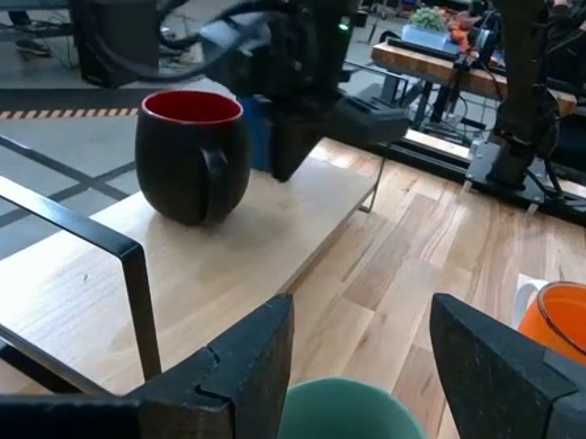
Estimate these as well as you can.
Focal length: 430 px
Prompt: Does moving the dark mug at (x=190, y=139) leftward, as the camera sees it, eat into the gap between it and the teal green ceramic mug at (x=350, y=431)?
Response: no

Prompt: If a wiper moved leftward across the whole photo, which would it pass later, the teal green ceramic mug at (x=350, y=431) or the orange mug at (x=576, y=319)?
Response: the teal green ceramic mug

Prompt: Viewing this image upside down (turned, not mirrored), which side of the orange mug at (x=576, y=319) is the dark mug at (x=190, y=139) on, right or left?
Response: right

